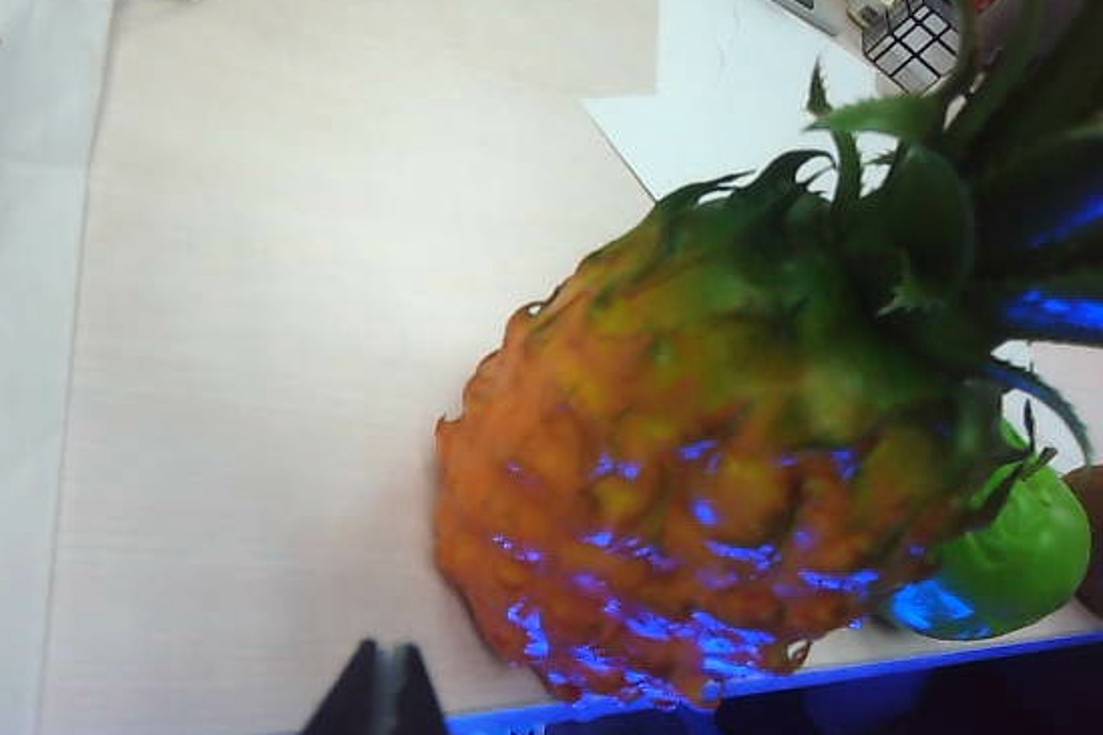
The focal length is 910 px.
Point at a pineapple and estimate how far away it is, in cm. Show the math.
Position in the image: (716, 446)
Endpoints: (696, 185), (969, 527)
Size in pixels = sqrt((969 - 696)^2 + (527 - 185)^2) = 438 px
Real size: about 8.3 cm
Depth = focal length * real size / size in pixels = 910 * 8.3 / 438 = 17.2 cm
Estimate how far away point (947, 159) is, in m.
0.147
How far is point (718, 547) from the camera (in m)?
0.171
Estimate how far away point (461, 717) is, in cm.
21.3
